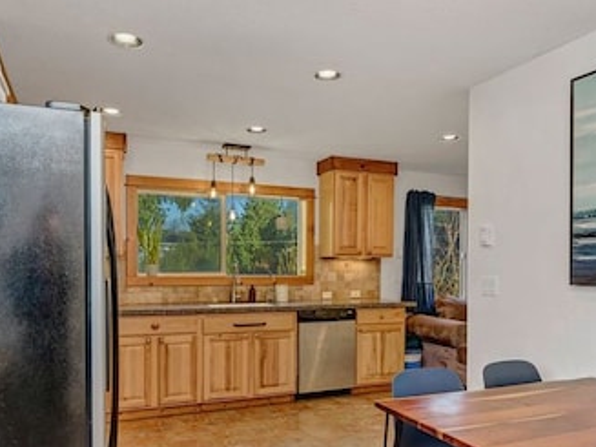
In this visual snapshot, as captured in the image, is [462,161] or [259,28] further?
[462,161]

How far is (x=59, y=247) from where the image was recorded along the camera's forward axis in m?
1.45

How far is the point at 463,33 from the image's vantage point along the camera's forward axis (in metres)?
2.57

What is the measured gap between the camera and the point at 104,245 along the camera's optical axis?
1575 millimetres

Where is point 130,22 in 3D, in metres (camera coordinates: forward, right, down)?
(2.45, -0.80, -0.94)

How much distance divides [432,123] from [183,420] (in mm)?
3120

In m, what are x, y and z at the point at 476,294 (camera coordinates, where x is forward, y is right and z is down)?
(3.10, 1.10, 0.45)

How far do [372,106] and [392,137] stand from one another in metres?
0.89

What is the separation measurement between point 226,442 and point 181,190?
2.40 meters

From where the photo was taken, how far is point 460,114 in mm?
3865

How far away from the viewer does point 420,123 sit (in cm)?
410

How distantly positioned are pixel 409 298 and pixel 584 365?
314 cm

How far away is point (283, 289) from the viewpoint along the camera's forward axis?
16.5ft

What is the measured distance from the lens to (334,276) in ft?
17.9

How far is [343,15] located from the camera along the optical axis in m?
2.40

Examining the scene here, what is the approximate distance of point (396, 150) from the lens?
5.02 m

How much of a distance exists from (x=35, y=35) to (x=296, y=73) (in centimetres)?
140

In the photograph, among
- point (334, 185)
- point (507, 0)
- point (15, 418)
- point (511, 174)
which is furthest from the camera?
point (334, 185)

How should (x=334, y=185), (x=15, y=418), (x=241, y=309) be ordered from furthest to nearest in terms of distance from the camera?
(x=334, y=185) → (x=241, y=309) → (x=15, y=418)

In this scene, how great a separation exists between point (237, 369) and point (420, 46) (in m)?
2.89

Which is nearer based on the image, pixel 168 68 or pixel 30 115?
pixel 30 115

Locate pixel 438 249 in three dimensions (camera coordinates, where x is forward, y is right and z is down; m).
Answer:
(6.27, 1.73, 0.34)

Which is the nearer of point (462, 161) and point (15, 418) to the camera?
point (15, 418)
